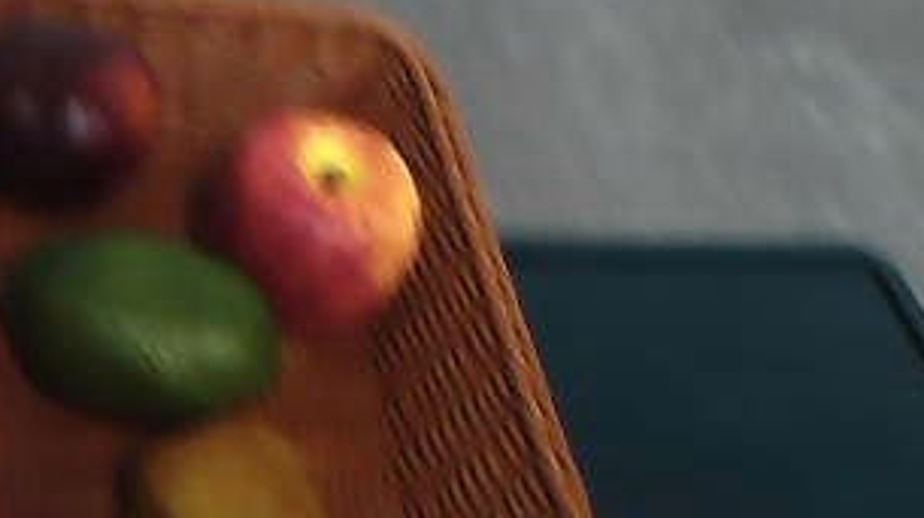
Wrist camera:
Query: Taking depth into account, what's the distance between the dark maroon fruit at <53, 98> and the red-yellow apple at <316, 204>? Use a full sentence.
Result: The dark maroon fruit at <53, 98> and the red-yellow apple at <316, 204> sit about 4 inches from each other.
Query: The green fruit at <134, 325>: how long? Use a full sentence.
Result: Lengthwise, the green fruit at <134, 325> comes in at around 3 inches.
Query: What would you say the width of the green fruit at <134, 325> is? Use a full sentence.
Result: A grasp on the green fruit at <134, 325> requires a jaw opening of about 2 inches.
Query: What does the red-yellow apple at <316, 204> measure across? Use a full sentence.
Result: The estimated width of the red-yellow apple at <316, 204> is 3 inches.
